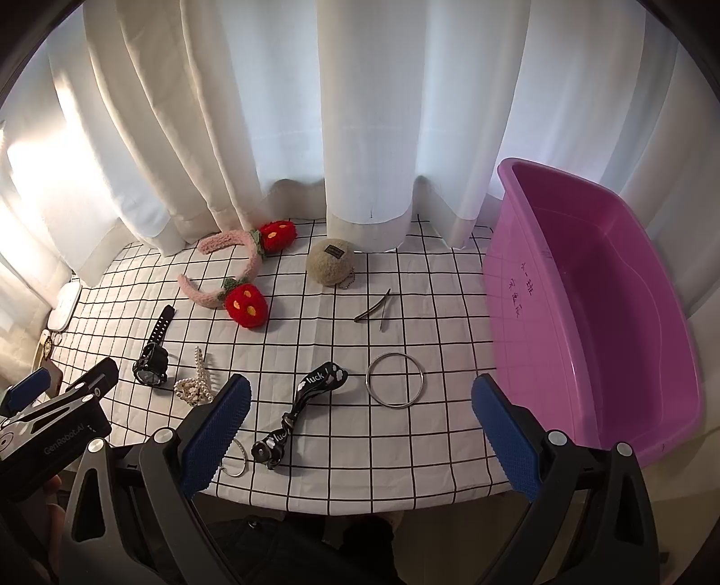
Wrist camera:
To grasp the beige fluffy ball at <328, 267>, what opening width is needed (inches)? 2.6
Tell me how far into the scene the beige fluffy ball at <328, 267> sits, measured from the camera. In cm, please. 38.1
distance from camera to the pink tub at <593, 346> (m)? 0.343
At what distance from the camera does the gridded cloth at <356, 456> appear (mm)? 291
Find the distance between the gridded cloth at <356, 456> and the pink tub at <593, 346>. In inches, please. 16.4
